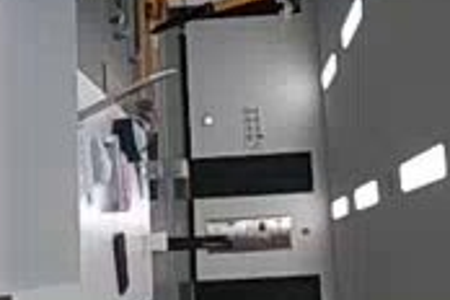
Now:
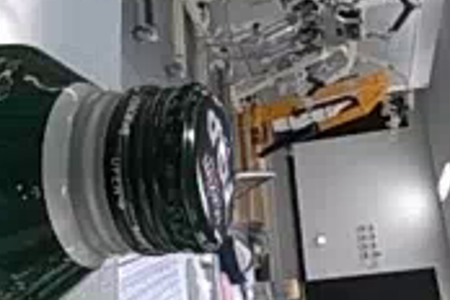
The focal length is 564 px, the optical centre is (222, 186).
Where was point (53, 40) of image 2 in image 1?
out of view
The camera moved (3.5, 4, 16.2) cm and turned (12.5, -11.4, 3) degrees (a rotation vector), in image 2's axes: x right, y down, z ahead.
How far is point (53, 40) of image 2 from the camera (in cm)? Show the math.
Same point in image 1: out of view, so can't triangulate
Estimated depth: about 44.2 cm
